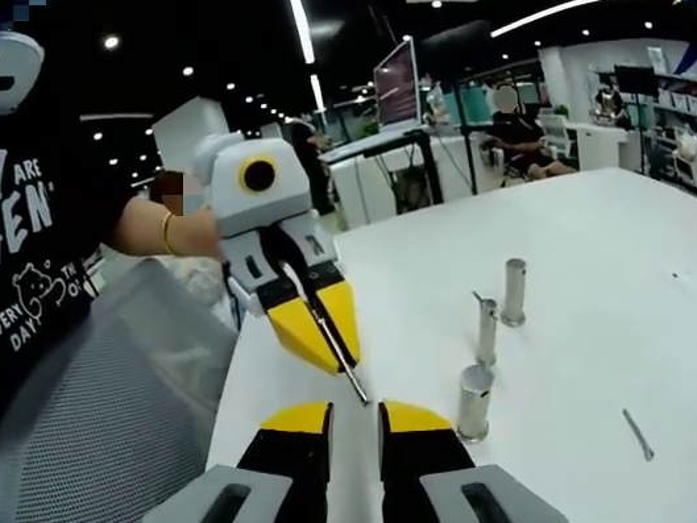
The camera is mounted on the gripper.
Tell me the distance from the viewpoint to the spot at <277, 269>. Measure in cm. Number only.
18.4
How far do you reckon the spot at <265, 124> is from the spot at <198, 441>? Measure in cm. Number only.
547.7
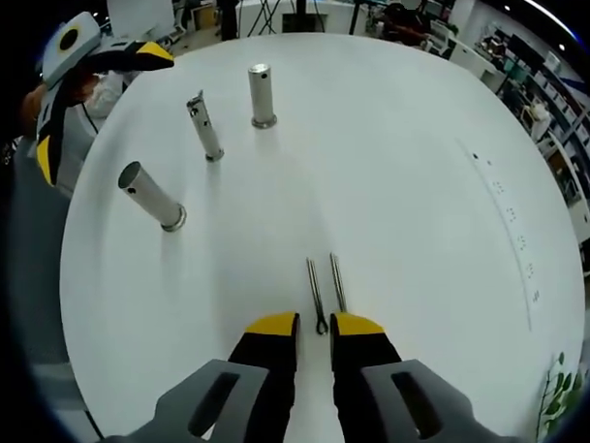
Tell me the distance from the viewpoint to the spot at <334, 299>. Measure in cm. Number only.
12.7
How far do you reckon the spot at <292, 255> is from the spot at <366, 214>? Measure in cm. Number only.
6.6
